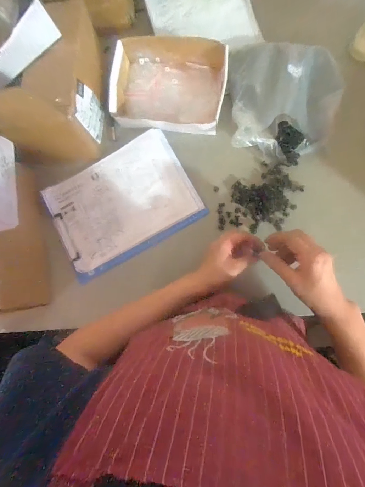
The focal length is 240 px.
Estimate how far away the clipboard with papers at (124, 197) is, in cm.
51.5
